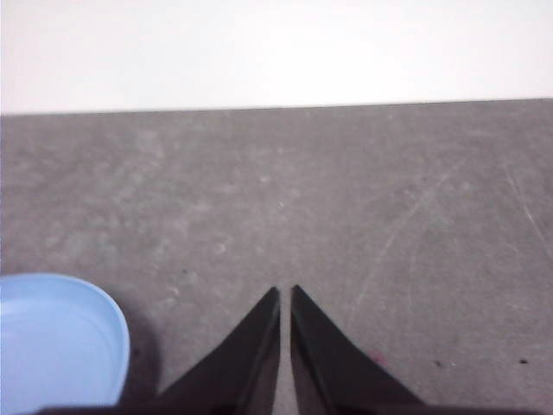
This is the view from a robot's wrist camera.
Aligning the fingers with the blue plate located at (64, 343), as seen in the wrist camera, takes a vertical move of 113 mm down.
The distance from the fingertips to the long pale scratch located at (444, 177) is 386 mm.
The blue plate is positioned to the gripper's left.
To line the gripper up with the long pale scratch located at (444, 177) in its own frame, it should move 187 mm right and 61 mm down.
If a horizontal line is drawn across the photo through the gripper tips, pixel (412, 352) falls below it.
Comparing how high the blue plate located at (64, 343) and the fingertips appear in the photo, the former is lower.
